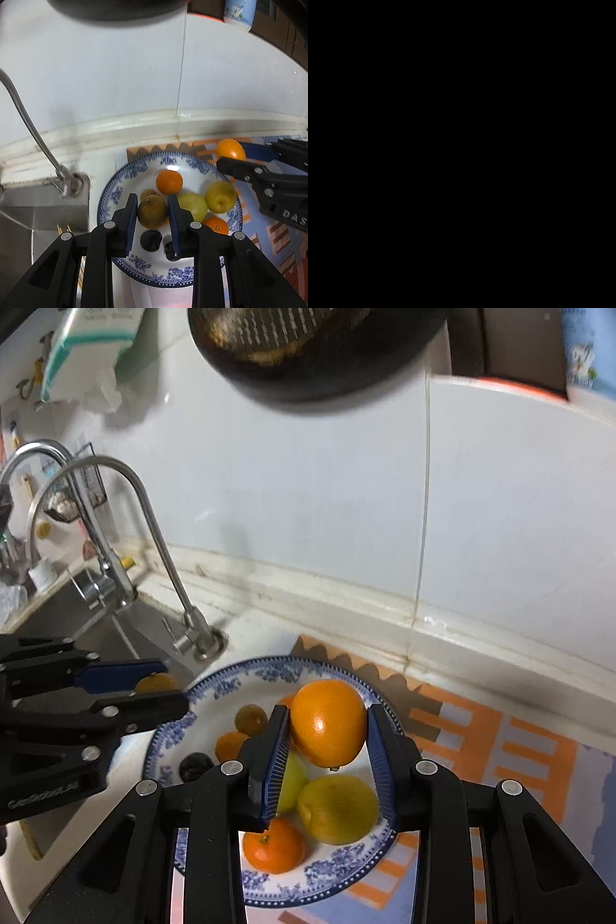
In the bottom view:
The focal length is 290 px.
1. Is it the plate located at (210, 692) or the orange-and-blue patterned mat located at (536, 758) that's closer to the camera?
The orange-and-blue patterned mat
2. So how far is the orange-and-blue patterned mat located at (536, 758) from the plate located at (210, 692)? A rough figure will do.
~0.30 metres
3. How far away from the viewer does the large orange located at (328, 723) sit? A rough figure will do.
~0.11 metres
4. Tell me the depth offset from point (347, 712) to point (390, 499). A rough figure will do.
~0.09 metres
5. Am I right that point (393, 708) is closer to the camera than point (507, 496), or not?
No
